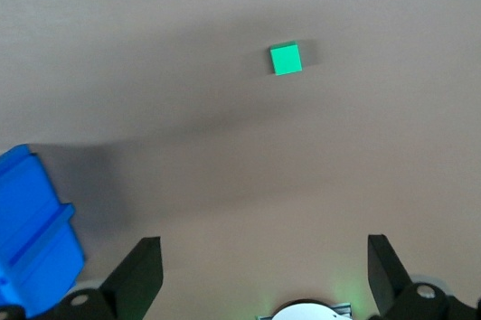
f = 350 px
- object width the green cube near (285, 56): 3.7 centimetres.
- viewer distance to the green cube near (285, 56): 46.6 centimetres.
